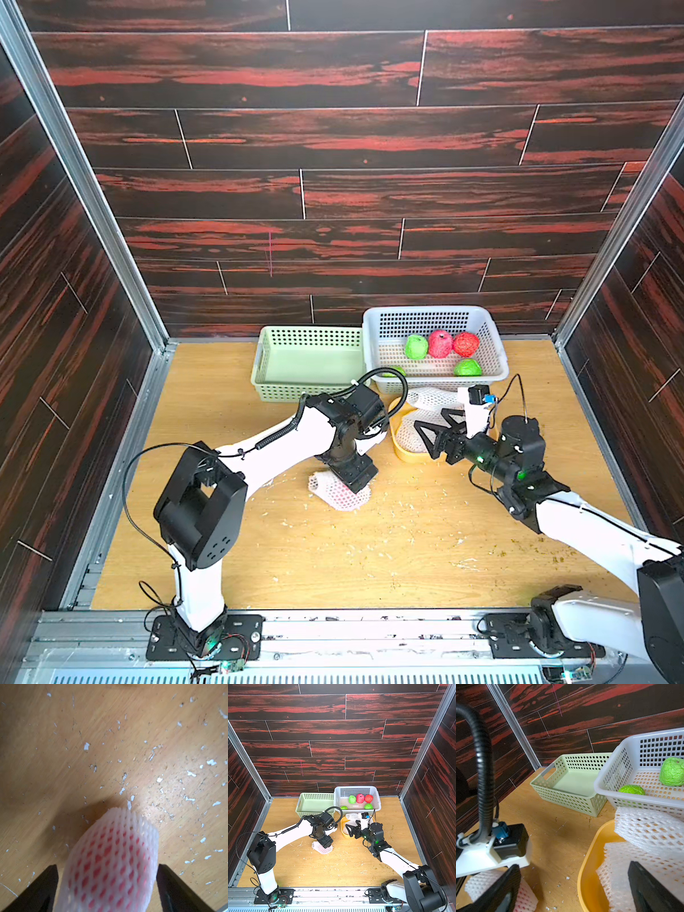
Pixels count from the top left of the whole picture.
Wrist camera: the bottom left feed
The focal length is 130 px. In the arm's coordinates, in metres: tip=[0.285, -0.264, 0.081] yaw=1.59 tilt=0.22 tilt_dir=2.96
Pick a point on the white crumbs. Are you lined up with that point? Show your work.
White crumbs: at (211, 762)
Spot straight below the gripper: (105, 868)
Gap right in the image ~ 0.126 m
Gap up in the image ~ 0.075 m
Image right, in the arm's axes = (cos(yaw), sin(yaw)) = (cos(1.59), sin(1.59)) = (-0.019, 1.000)
Image up, in the arm's axes = (-sin(yaw), cos(yaw)) = (-1.000, -0.019)
Move = gap right * image right + gap up * image up = 0.126 * (-0.019, 1.000) + 0.075 * (-1.000, -0.019) = (-0.077, 0.125) m
Goal = tip + move = (0.285, -0.264) + (-0.077, 0.125) = (0.208, -0.139) m
Distance to move = sqrt((-0.077)**2 + 0.125**2) = 0.147 m
Lined up (within 0.02 m)? 0.147 >= 0.02, so no
